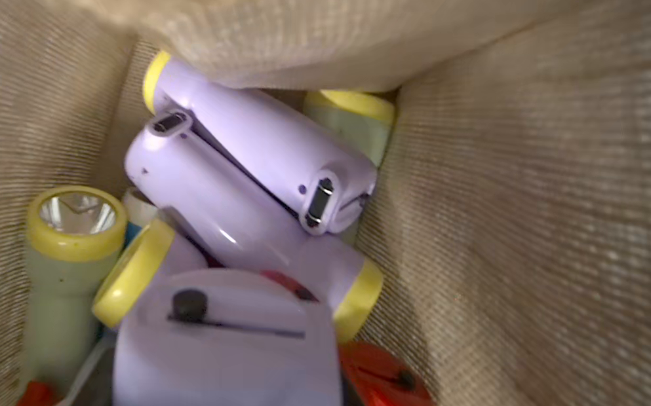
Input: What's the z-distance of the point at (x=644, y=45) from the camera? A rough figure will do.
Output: About 88mm from the camera.
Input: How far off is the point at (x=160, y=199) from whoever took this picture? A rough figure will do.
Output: About 187mm from the camera.
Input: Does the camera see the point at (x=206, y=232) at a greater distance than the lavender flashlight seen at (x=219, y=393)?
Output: yep
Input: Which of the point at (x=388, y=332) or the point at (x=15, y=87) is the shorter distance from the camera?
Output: The point at (x=15, y=87) sits closer.
